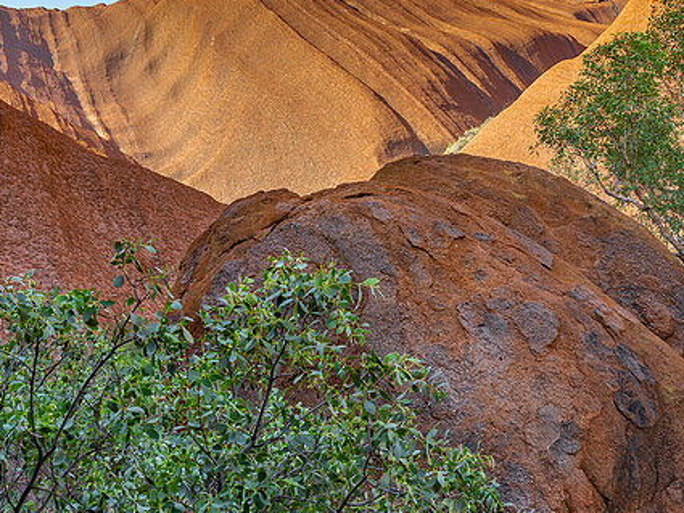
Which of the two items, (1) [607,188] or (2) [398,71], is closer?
(1) [607,188]

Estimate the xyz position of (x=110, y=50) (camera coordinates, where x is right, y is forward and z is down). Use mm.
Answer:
(-20114, 66904, -17804)

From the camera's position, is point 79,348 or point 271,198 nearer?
point 79,348

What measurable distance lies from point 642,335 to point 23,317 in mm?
5015

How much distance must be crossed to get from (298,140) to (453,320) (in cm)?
4567

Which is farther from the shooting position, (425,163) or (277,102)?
(277,102)

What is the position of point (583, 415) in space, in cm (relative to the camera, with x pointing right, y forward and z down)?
(155, 568, 103)

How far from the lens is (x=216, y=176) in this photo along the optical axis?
166 feet

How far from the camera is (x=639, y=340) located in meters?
6.39

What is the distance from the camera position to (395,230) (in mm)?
6380

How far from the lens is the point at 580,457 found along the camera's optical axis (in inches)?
218

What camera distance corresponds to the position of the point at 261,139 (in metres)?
51.4

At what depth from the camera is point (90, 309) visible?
9.34 feet

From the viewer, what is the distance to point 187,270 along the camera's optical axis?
302 inches

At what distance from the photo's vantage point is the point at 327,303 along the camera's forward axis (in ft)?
10.3

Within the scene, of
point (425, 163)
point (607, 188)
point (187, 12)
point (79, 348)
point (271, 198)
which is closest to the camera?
point (79, 348)

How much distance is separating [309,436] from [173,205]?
1984cm

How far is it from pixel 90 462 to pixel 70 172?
18.5 meters

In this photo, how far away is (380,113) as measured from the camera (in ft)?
169

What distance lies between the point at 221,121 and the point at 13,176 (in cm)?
3576

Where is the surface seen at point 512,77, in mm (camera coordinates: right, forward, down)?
(12220, 61139, -13320)

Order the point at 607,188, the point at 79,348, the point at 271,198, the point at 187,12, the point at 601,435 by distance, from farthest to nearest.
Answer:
1. the point at 187,12
2. the point at 607,188
3. the point at 271,198
4. the point at 601,435
5. the point at 79,348

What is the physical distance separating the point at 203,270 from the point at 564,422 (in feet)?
9.92
